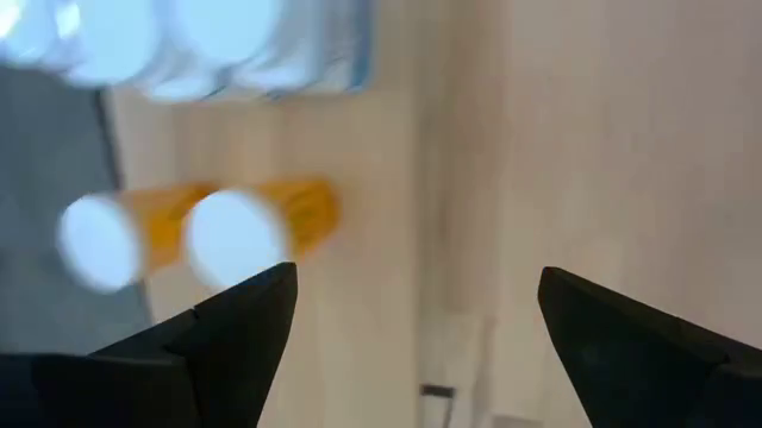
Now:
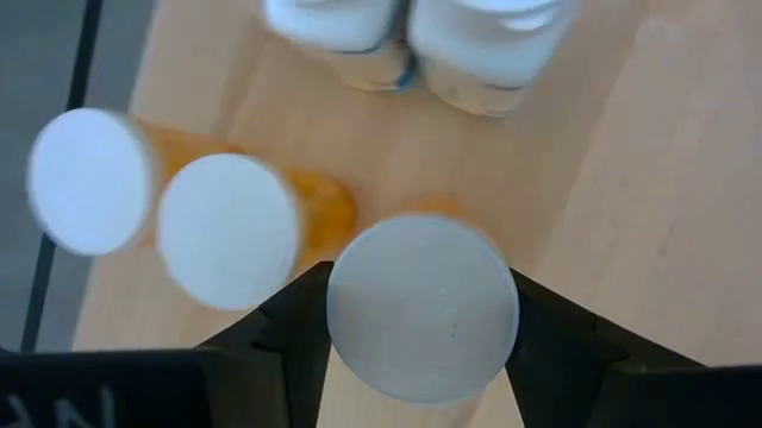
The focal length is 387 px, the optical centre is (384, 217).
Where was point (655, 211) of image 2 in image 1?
[586, 96]
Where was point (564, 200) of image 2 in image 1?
[503, 117]
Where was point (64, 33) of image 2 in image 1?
[88, 126]
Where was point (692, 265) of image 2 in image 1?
[637, 133]
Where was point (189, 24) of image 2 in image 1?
[132, 106]
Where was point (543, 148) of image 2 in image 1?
[468, 79]
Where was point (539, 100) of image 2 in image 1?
[450, 38]
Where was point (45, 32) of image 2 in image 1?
[75, 132]
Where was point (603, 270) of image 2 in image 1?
[559, 166]
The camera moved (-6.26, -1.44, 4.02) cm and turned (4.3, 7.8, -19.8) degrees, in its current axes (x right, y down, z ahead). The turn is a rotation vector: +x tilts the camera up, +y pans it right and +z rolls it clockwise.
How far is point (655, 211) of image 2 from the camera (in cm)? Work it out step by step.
Match in image 1: (586, 96)
Lens distortion: small
With the camera's turn undone = (586, 96) rotated by (-4.3, -7.8, 19.8) degrees = (543, 194)
Disparity in x = 543 - 655 = -112 px
Pixels from centre = 543 - 384 = 159 px
Depth = (focal length * move right - pixels from centre * move ahead) / disparity = (387 * (-6.26) - 159 * 4.02) / (-112) = (-2422.62 - 639.18) / (-112) = -3061.8 / (-112) = 27.3 cm
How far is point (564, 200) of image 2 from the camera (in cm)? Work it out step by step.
Match in image 1: (503, 117)
Lens distortion: small
With the camera's turn undone = (503, 117) rotated by (-4.3, -7.8, 19.8) degrees = (468, 185)
Disparity in x = 468 - 564 = -96 px
Pixels from centre = 468 - 384 = 84 px
Depth = (focal length * move right - pixels from centre * move ahead) / disparity = (387 * (-6.26) - 84 * 4.02) / (-96) = (-2422.62 - 337.68) / (-96) = -2760.3 / (-96) = 28.8 cm
